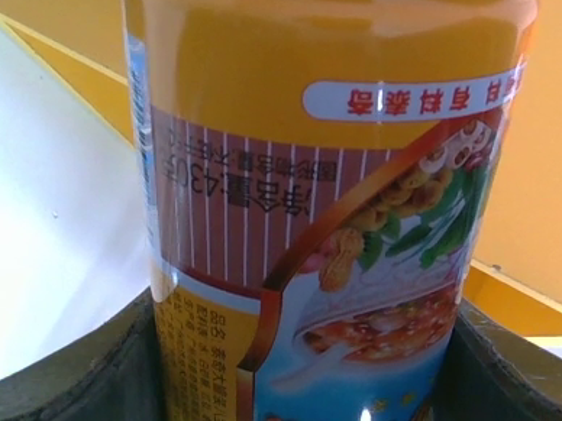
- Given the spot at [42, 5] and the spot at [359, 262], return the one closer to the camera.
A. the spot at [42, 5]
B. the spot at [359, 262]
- B
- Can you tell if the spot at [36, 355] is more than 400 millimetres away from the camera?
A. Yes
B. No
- A
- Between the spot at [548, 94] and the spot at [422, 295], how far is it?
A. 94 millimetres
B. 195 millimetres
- B
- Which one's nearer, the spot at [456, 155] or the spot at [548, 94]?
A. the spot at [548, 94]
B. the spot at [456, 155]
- B
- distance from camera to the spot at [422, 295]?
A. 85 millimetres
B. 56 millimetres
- A
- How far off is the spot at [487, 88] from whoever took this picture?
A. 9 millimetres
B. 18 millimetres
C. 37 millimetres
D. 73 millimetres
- D
